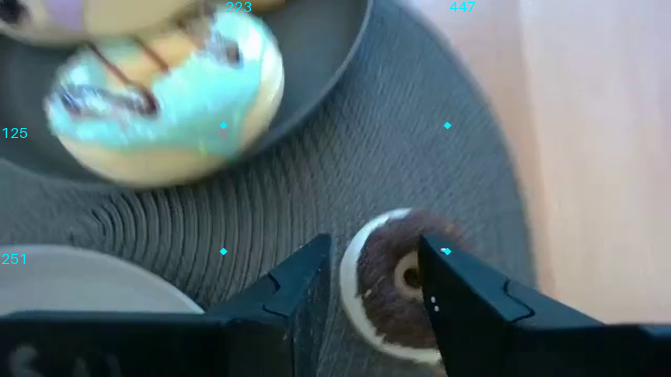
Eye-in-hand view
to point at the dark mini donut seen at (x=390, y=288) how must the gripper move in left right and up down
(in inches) right 0.3 inches, then down 0.5 inches
